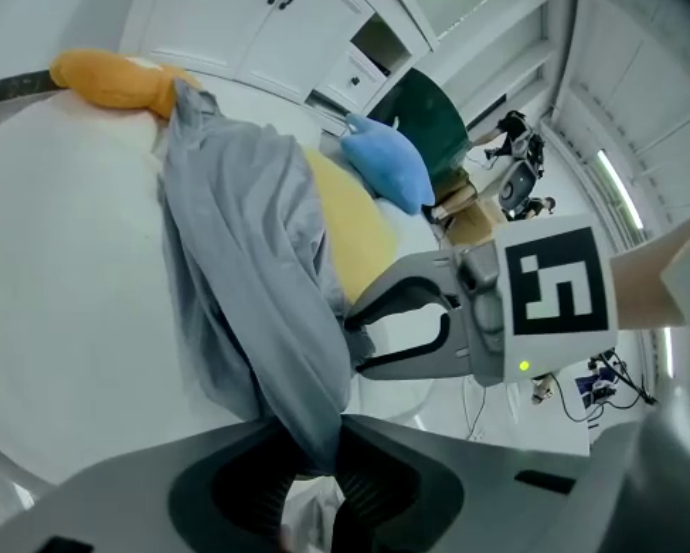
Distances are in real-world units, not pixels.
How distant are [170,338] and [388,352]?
0.255m

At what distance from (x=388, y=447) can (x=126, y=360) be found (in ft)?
0.496

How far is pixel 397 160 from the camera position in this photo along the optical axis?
1.690 feet

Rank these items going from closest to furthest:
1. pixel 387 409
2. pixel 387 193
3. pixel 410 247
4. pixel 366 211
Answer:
pixel 387 409 < pixel 366 211 < pixel 410 247 < pixel 387 193

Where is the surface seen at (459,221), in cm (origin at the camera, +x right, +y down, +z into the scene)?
(125.1, -61.5, 224.3)

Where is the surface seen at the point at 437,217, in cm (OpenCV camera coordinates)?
(96.0, -62.5, 218.5)

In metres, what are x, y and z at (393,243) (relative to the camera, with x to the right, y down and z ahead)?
(0.090, -0.063, 0.401)

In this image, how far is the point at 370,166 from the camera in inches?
20.10

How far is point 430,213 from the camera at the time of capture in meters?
2.135

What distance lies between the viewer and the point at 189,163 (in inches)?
6.85

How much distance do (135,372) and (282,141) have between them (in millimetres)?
320

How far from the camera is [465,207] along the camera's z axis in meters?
2.187

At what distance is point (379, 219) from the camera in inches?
15.93

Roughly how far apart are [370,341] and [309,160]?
0.304m

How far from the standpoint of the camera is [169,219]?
14.4cm

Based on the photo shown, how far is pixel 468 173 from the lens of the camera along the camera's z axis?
2.086 m

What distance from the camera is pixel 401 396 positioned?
26.6 cm

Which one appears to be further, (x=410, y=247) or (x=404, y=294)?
(x=410, y=247)

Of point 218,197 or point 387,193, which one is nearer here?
point 218,197

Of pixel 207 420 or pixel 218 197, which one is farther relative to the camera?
pixel 218 197

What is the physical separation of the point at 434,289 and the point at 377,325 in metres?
0.129

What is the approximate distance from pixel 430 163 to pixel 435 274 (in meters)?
1.505

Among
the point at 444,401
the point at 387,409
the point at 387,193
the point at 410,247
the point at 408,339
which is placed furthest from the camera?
the point at 444,401
